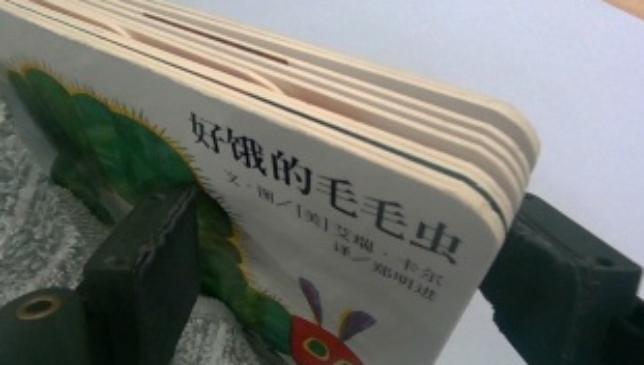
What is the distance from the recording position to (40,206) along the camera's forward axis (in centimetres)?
11.5

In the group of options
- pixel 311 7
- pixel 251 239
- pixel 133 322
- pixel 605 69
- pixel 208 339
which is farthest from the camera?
pixel 311 7

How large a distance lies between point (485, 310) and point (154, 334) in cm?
14.5

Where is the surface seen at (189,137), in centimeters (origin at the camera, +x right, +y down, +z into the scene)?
(-2.3, -0.8, 7.6)

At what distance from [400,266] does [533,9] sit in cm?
31.1

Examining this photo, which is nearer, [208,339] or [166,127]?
[166,127]

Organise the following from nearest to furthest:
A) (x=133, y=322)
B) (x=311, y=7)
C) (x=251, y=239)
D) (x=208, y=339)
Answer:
1. (x=133, y=322)
2. (x=251, y=239)
3. (x=208, y=339)
4. (x=311, y=7)

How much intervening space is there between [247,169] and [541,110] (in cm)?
22.4

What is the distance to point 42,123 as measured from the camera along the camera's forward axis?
119 mm

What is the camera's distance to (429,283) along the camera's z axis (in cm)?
6.7

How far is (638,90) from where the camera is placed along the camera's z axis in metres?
0.260

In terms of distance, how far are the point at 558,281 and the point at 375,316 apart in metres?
0.030

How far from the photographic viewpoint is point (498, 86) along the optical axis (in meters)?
0.265

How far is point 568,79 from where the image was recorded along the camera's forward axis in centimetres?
26.7

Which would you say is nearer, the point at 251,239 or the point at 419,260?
the point at 419,260

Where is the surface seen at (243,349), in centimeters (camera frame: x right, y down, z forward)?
(-2.2, 4.6, 12.4)

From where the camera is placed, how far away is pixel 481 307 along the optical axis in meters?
0.180

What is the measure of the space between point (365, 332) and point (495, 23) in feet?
0.913

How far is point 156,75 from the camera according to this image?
70 mm

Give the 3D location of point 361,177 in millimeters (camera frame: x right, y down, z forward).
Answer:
(5, -1, 60)

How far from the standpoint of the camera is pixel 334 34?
30.5 centimetres

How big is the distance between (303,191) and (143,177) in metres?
0.045

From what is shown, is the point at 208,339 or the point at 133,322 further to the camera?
the point at 208,339
